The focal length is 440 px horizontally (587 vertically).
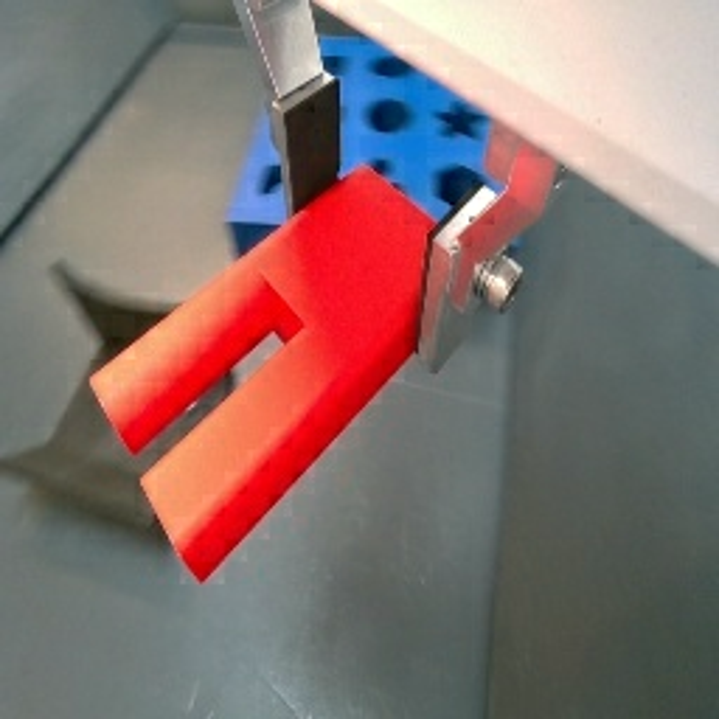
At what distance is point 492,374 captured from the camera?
13.13 inches

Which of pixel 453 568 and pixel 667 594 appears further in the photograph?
pixel 453 568

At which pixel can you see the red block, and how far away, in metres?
(282, 366), 0.122 metres

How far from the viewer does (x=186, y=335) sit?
129mm

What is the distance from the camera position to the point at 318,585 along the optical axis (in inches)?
10.77

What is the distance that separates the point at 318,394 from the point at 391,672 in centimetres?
18.6

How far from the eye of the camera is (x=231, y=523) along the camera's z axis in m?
0.108

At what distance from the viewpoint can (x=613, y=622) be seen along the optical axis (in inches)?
7.87

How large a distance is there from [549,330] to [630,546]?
134 millimetres

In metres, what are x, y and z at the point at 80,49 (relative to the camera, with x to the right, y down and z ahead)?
(-0.326, -0.280, 0.523)

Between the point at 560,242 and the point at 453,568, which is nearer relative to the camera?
the point at 453,568

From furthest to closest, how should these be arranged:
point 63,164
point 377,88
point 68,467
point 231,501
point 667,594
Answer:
point 63,164
point 377,88
point 68,467
point 667,594
point 231,501

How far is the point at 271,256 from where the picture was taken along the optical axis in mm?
142

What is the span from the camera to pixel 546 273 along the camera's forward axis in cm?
34.0

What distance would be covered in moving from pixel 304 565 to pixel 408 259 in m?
0.192

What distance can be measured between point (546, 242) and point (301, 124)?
278mm

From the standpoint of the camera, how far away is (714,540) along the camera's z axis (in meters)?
0.182

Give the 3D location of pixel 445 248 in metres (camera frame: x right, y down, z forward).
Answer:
(0.023, -0.021, 0.108)
